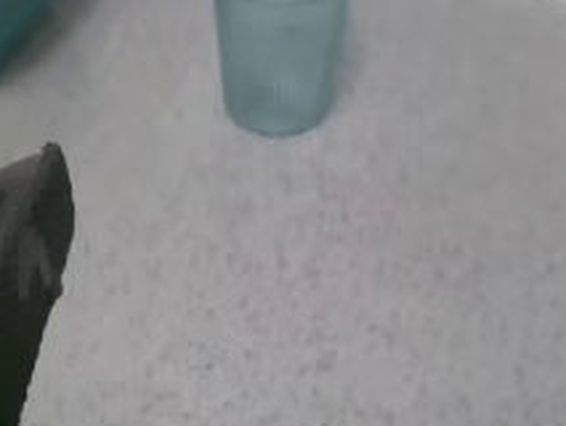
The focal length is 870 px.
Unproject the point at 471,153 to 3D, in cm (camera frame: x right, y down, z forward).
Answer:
(12.5, -3.9, 56.5)

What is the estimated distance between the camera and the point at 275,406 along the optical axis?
1.428 feet

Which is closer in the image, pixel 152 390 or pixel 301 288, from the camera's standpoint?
pixel 152 390

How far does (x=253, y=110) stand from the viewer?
555 mm

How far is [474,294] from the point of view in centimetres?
48.7

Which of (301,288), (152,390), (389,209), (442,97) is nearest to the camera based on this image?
(152,390)

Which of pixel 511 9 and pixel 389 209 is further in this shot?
pixel 511 9

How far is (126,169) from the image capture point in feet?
1.783

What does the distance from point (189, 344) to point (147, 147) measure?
153mm

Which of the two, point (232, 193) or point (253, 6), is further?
point (232, 193)

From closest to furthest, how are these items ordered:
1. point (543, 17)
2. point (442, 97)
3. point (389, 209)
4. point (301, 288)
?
point (301, 288), point (389, 209), point (442, 97), point (543, 17)

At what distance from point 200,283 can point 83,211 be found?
9.0cm

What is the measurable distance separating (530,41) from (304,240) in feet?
0.877

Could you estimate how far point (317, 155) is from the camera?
55.8 centimetres

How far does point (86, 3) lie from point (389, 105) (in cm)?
24.6

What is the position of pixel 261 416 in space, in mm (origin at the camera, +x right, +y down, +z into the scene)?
(-10, 102, 430)

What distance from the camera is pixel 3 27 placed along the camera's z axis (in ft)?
1.828

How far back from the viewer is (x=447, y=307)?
0.480 m

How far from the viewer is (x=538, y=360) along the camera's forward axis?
45.7cm

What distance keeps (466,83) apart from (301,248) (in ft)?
0.642

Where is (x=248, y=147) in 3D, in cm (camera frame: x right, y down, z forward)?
(-2.2, -4.2, 56.0)

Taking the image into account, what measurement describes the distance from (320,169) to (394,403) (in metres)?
0.170

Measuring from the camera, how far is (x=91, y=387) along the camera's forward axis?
44.0 cm
